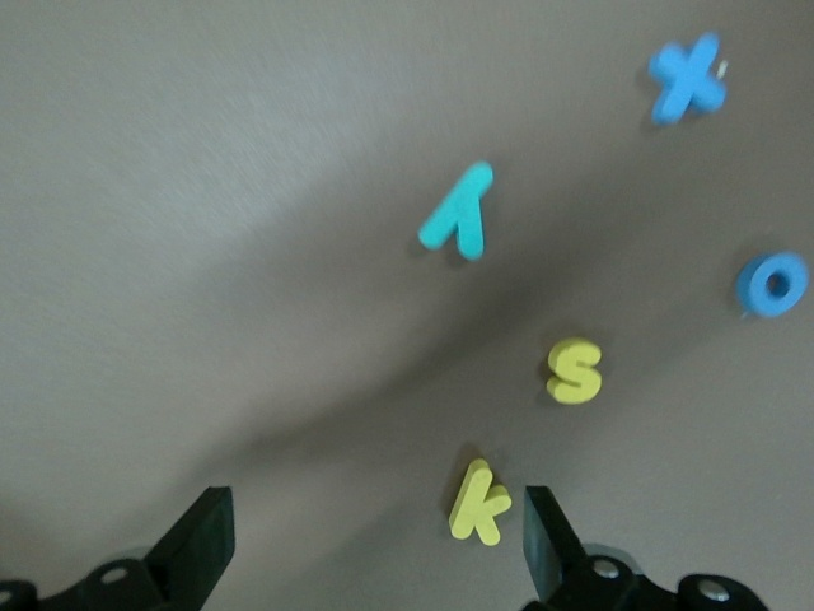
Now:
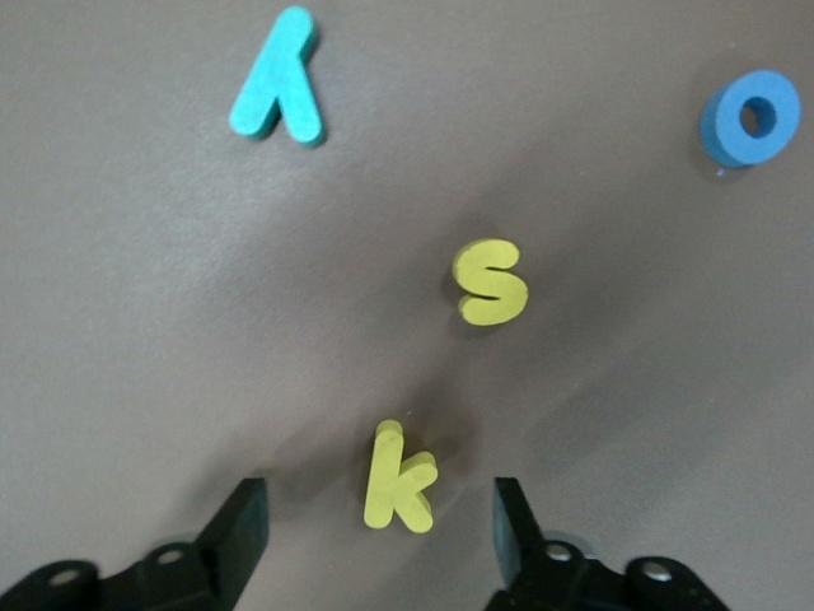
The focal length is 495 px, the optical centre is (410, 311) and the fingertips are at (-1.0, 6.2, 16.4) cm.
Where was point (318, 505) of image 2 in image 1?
[412, 516]
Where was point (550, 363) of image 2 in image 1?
[604, 434]
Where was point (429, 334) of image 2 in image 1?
[522, 401]
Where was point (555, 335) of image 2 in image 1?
[611, 415]
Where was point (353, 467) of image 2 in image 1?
[447, 489]
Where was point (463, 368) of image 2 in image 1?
[543, 430]
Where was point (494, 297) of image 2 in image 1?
[576, 384]
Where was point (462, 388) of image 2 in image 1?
[538, 444]
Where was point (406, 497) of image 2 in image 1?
[485, 518]
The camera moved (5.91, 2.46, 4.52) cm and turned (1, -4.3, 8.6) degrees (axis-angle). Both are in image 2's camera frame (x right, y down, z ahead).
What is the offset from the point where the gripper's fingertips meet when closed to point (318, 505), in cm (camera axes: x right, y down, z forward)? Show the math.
In image 1: (412, 516)
Lens distortion: small
With the camera's turn undone = (412, 516) rotated by (-1, 4.3, -8.6) degrees = (481, 522)
Parallax in x = 481 - 318 = 163 px
Pixels from centre = 481 - 410 = 71 px
Depth = (focal length * move right - pixels from centre * move ahead) / parallax = (495 * 5.91 - 71 * 4.52) / 163 = (2925.45 - 320.92) / 163 = 2604.53 / 163 = 16.0 cm
Right of the camera = (x - centre x) * depth / focal length = (318 - 410) * 16.0 / 495 = -3.0 cm
Down from the camera = (y - centre y) * depth / focal length = (505 - 311) * 16.0 / 495 = 6.3 cm
From the fingertips = (right, down, depth) - fingertips = (-3.0, 6.3, 16.0) - (-1.0, 6.2, 16.4) = (-2.0, 0.1, -0.4) cm
If I closed now, would that point be between the fingertips? yes
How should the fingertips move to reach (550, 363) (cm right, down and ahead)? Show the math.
In image 1: (604, 434)
Lens distortion: small
With the camera's turn undone = (604, 434) rotated by (-1, 4.3, -8.6) degrees = (667, 413)
Parallax in x = 667 - 550 = 117 px
Pixels from centre = 667 - 410 = 257 px
Depth = (focal length * move right - pixels from centre * move ahead) / parallax = (495 * 5.91 - 257 * 4.52) / 117 = (2925.45 - 1161.64) / 117 = 1763.81 / 117 = 15.1 cm
Right of the camera = (x - centre x) * depth / focal length = (550 - 410) * 15.1 / 495 = 4.3 cm
Down from the camera = (y - centre y) * depth / focal length = (363 - 311) * 15.1 / 495 = 1.6 cm
From the fingertips = (right, down, depth) - fingertips = (4.3, 1.6, 15.1) - (-1.0, 6.2, 16.4) = (5.3, -4.6, -1.3) cm
If I closed now, would that point be between the fingertips? no
